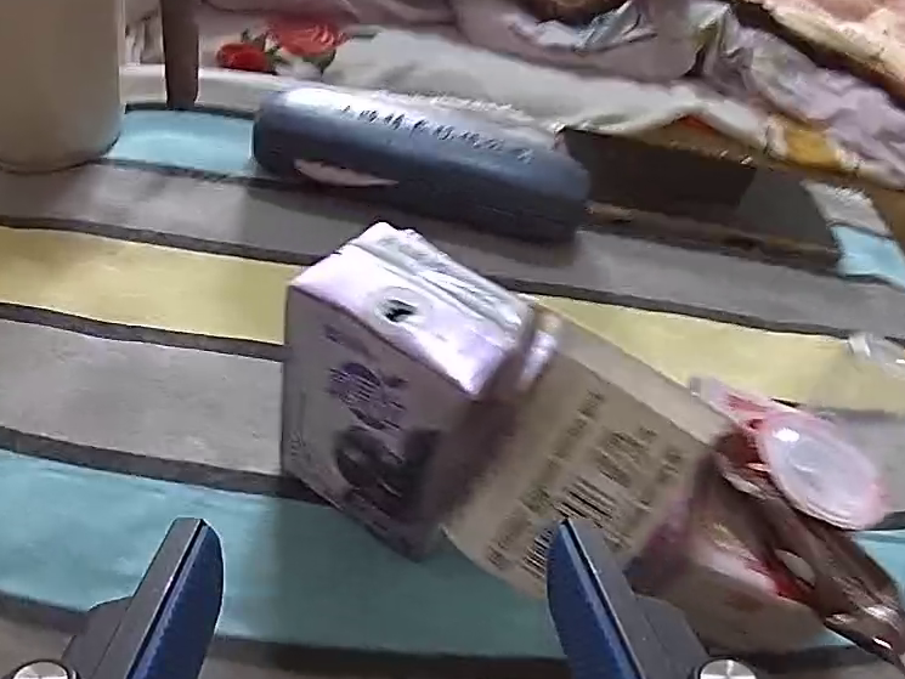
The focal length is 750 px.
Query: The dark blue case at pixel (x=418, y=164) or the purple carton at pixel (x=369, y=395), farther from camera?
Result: dark blue case
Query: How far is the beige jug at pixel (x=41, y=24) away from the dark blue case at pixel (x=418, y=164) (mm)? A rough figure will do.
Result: 165
